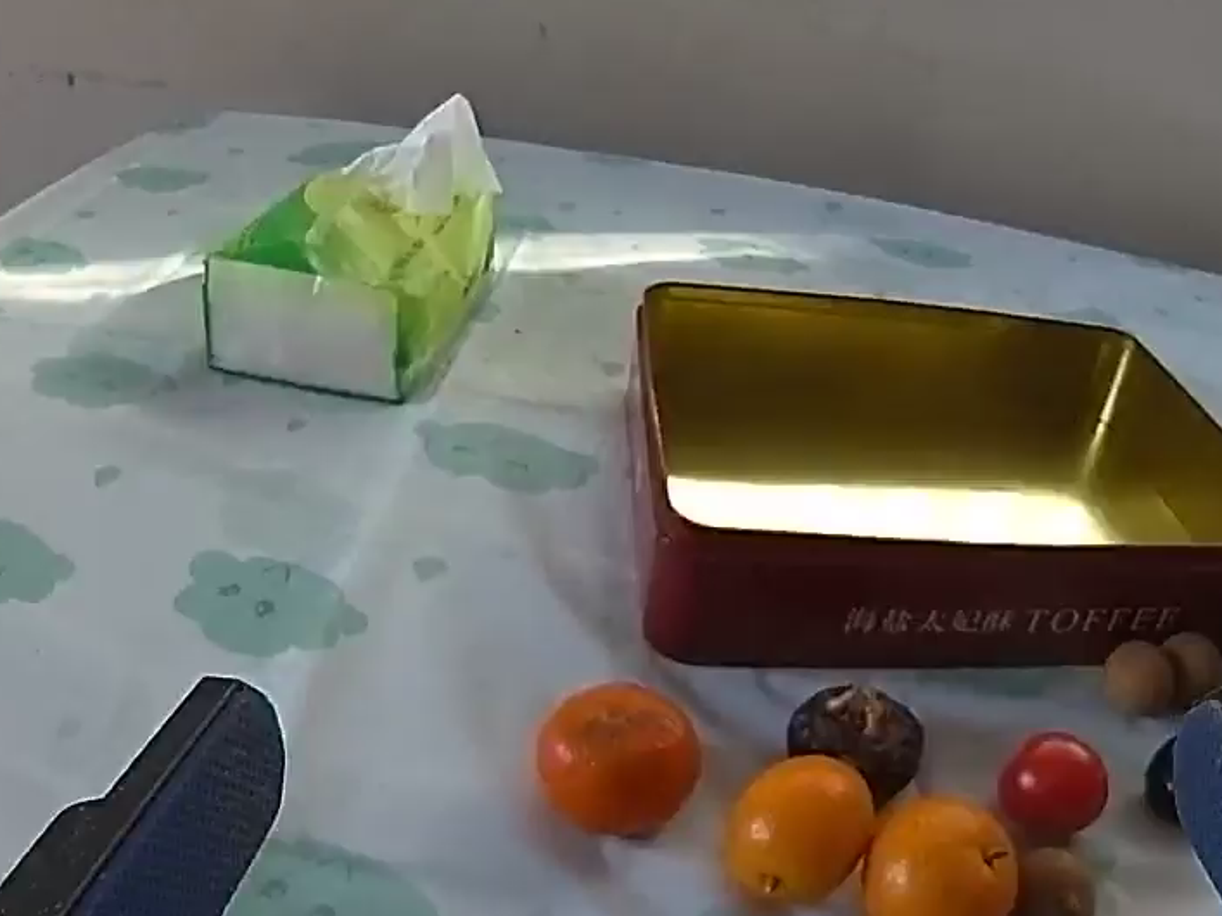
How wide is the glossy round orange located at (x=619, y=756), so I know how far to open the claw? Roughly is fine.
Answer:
about 0.04 m
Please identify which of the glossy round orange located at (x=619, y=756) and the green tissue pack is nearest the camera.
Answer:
the glossy round orange
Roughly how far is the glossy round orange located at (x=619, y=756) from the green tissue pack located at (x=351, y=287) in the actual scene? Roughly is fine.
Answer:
about 0.24 m
